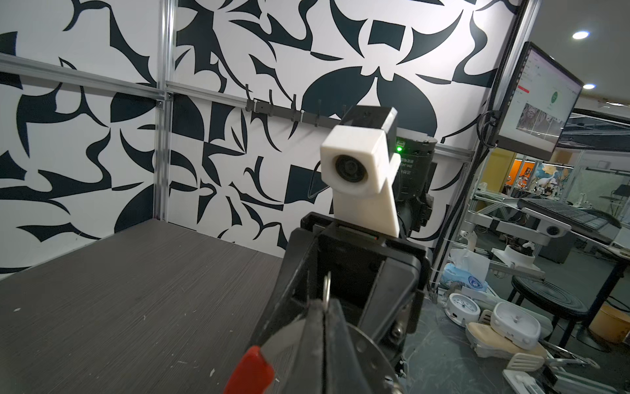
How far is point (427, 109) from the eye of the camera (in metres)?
0.663

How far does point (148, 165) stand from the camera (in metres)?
0.775

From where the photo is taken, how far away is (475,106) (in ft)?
2.108

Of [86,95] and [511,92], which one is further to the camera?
[86,95]

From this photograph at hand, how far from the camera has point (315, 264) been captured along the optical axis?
16.5 centimetres

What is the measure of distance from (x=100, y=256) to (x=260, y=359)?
0.739 metres

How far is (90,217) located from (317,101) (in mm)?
736

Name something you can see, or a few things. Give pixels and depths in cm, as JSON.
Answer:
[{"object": "red sleeve", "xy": [251, 370], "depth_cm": 10.0}]

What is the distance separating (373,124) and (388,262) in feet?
0.252

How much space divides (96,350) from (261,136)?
1.949 ft

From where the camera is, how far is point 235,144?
772 mm

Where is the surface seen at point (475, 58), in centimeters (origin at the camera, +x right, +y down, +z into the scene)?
(42.9, -34.2, 62.1)

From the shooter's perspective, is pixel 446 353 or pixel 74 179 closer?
pixel 446 353

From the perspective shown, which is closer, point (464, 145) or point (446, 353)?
point (446, 353)

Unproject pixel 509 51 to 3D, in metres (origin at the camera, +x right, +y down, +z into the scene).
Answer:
(0.492, -0.339, 0.581)

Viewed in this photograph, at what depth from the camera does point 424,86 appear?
65.3 cm

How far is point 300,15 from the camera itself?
662 mm

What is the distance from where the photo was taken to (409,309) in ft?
0.464
